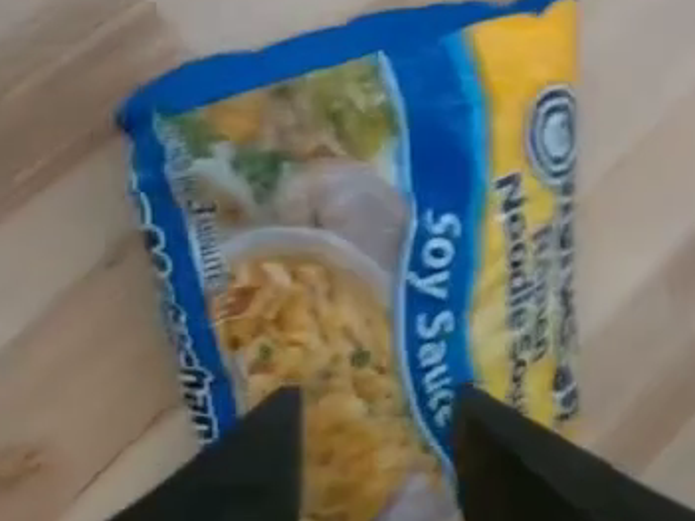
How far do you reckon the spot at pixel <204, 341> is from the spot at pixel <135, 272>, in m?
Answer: 0.027
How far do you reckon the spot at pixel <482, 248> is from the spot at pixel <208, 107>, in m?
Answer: 0.066
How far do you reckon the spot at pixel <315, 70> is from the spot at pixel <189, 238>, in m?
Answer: 0.042
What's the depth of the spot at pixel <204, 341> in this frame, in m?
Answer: 0.132
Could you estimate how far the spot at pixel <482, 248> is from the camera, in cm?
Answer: 14.5
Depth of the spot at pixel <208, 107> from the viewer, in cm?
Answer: 12.2
